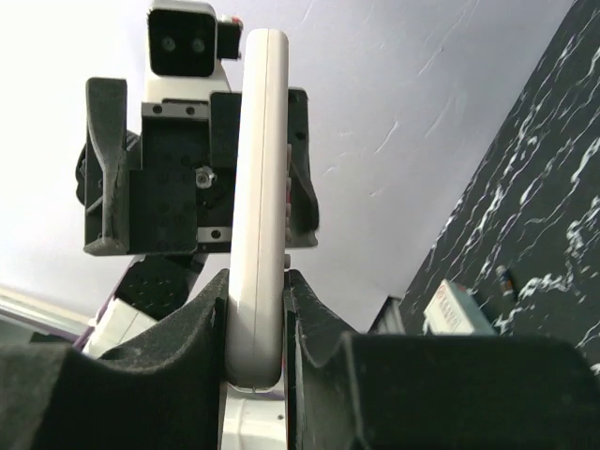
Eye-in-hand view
> Say the depth of the point at (319, 333). [cm]
Looks like 8.5 centimeters.
> Say the depth of the point at (535, 252). [cm]
Looks like 44.6 centimeters.
> Say the depth of the point at (126, 117). [cm]
Looks like 21.3 centimeters.
> Say the depth of the point at (211, 181). [cm]
Looks like 24.6 centimeters.
> Say the depth of the point at (462, 138). [cm]
Looks like 64.4 centimeters.
> Say the depth of the point at (367, 293). [cm]
Looks like 76.3 centimeters.
> Please tell me the depth of the point at (112, 278) as seen from the camera. [cm]
Approximately 77.1 centimeters.
